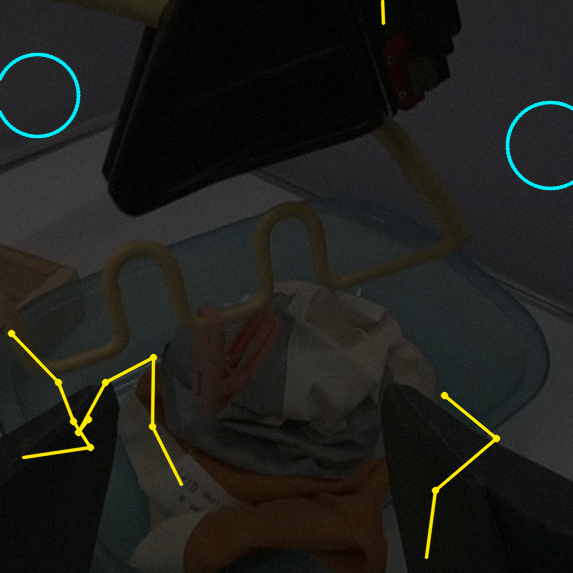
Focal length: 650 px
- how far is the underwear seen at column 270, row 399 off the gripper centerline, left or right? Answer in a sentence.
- Centering the tool tip on the underwear seen at column 270, row 399 calls for a sideways translation of 0.4 cm to the right.
